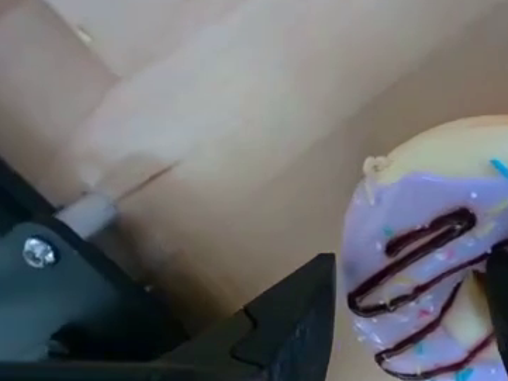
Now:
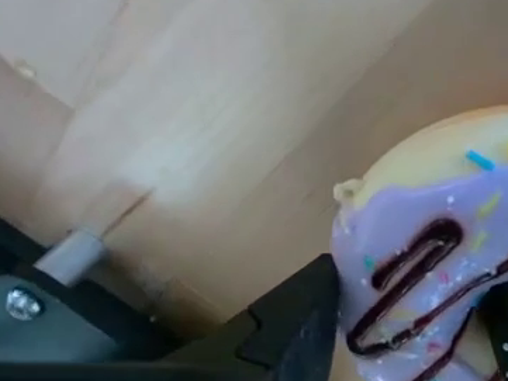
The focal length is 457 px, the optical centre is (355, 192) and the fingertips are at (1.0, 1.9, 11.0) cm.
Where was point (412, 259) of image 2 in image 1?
[427, 235]
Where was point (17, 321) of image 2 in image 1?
[30, 268]
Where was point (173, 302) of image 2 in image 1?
[173, 274]
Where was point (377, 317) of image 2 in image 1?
[382, 280]
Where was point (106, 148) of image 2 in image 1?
[141, 118]
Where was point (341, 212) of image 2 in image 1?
[364, 184]
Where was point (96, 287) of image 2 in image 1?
[98, 251]
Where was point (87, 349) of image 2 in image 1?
[94, 303]
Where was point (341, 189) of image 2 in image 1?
[371, 163]
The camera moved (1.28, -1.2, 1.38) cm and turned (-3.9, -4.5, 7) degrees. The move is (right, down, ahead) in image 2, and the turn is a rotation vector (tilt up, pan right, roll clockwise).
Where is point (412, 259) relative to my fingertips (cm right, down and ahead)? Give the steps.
Same point in image 1: (427, 235)
Lens distortion: small
Without the rotation = (427, 235) rotated by (3.9, 4.5, -7) degrees = (467, 193)
Parallax in y = 193 − 259 = -66 px
Pixels from centre = 193 − 192 = 1 px
Depth = (focal length × move down − pixels from centre × move ahead) / parallax = (457 × (-1.2) − 1 × 1.38) / (-66) = (-548.4 − 1.38) / (-66) = -549.78 / (-66) = 8.3 cm
Right of the camera = (x − centre x) × depth / focal length = (412 − 355) × 8.3 / 457 = 1.0 cm
Down from the camera = (y − centre y) × depth / focal length = (259 − 192) × 8.3 / 457 = 1.2 cm
From the fingertips = (right, down, depth) − fingertips = (1.0, 1.2, 8.3) − (1.0, 1.9, 11.0) = (0.0, -0.7, -2.7) cm
If I closed now, would that point be between the fingertips? maybe
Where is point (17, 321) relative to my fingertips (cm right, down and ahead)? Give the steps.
Same point in image 1: (30, 268)
Lens distortion: small
Without the rotation = (30, 268) rotated by (3.9, 4.5, -7) degrees = (93, 268)
Parallax in x = 93 − 17 = 76 px
Pixels from centre = 93 − 355 = -262 px
Depth = (focal length × move right − pixels from centre × move ahead) / parallax = (457 × 1.28 − (-262) × 1.38) / 76 = (584.96 − (-361.56)) / 76 = 946.52 / 76 = 12.5 cm
Right of the camera ≈ -9.4 cm
Down from the camera ≈ 3.6 cm
From the fingertips = (right, down, depth) − fingertips = (-9.4, 3.6, 12.5) − (1.0, 1.9, 11.0) = (-10.4, 1.7, 1.5) cm
If I closed now, would that point be between the fingertips? no
